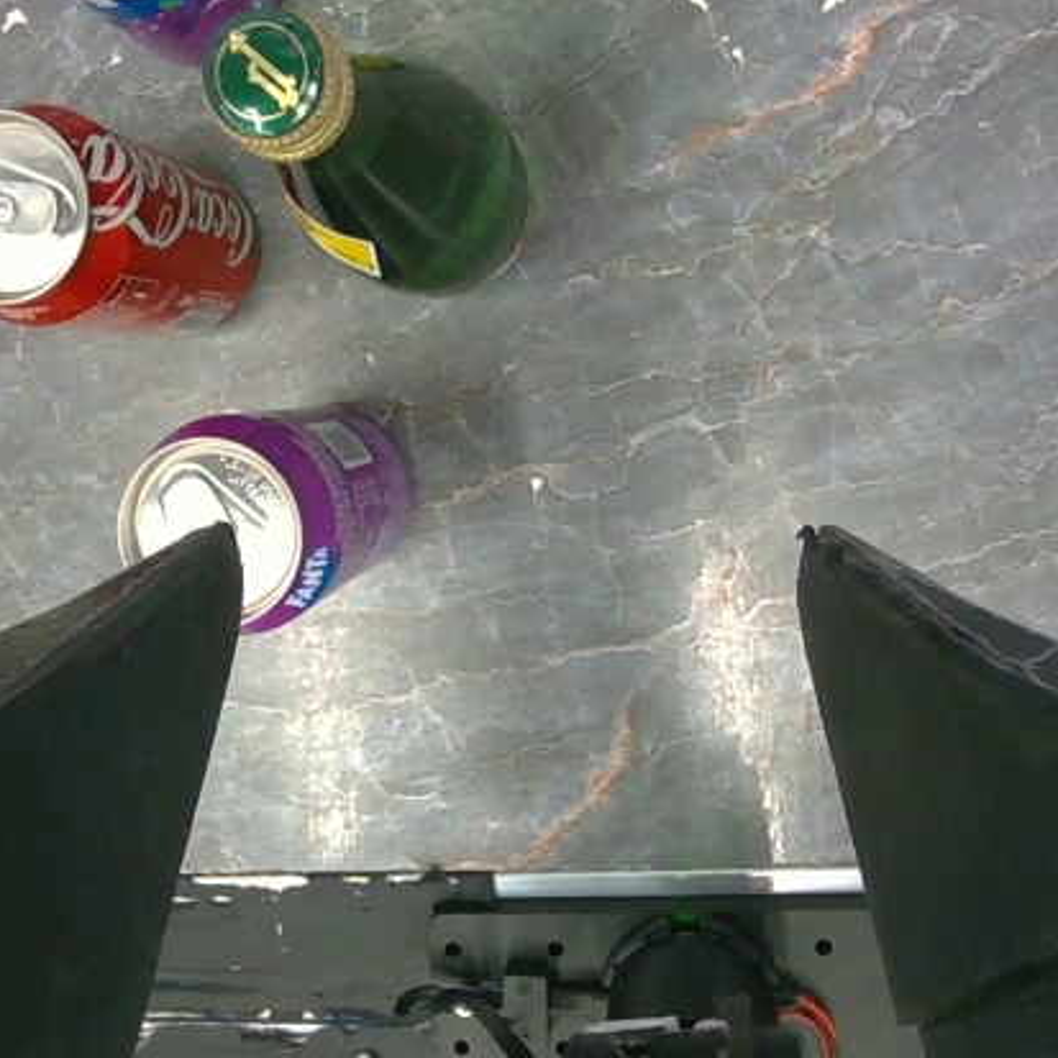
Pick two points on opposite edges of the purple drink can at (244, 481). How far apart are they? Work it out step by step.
True size ≈ 6.0 cm
Edges: (200, 422), (326, 593)
Size in pixels = sqrt((326 - 200)^2 + (593 - 422)^2) = 212 px
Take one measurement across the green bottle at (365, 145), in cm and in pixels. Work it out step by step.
True size ≈ 5.1 cm
Edges: (320, 244), (403, 65)
Size in pixels = sqrt((403 - 320)^2 + (244 - 65)^2) = 197 px
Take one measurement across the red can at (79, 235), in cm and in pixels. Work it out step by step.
True size ≈ 5.9 cm
Edges: (37, 325), (125, 142)
Size in pixels = sqrt((125 - 37)^2 + (325 - 142)^2) = 203 px
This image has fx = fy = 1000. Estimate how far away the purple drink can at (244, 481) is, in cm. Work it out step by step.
Distance = focal length * true size / size in pixels = 1000 * 6.0 / 212 = 28.3 cm
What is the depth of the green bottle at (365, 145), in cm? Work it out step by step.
Distance = focal length * true size / size in pixels = 1000 * 5.1 / 197 = 25.9 cm
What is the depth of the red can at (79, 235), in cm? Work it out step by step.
Distance = focal length * true size / size in pixels = 1000 * 5.9 / 203 = 29.1 cm
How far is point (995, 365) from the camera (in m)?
0.356
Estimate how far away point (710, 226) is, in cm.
36.5
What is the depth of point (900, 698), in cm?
10.9
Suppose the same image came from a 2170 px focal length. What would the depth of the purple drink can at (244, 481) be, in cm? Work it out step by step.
Distance = focal length * true size / size in pixels = 2170 * 6.0 / 212 = 61.4 cm
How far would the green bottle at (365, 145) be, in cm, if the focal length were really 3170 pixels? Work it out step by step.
Distance = focal length * true size / size in pixels = 3170 * 5.1 / 197 = 82.1 cm
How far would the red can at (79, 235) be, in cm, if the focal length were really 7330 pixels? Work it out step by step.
Distance = focal length * true size / size in pixels = 7330 * 5.9 / 203 = 213.0 cm
